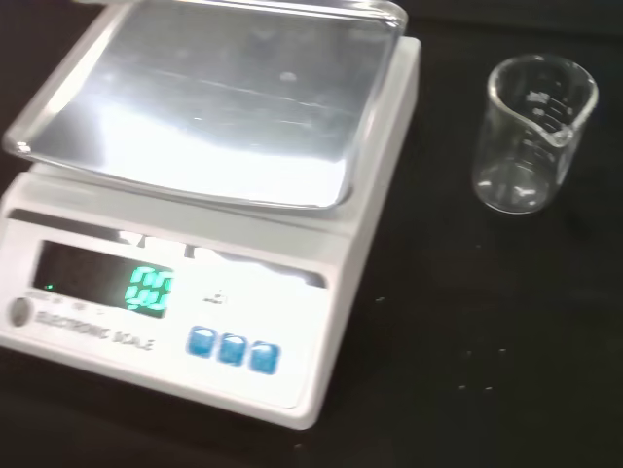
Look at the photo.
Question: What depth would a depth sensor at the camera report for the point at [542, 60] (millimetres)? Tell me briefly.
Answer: Approximately 322 mm.

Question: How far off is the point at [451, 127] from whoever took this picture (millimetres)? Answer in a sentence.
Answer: I'd say 398 mm.

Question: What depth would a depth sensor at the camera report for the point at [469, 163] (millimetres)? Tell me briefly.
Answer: Roughly 379 mm.

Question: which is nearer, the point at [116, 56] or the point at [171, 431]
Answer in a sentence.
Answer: The point at [171, 431] is nearer.

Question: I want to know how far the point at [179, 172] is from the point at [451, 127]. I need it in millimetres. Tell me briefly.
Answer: Estimated: 193 mm.

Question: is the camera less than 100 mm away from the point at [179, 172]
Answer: Nope.

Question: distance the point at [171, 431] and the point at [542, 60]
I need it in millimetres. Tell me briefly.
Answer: Best guess: 272 mm.

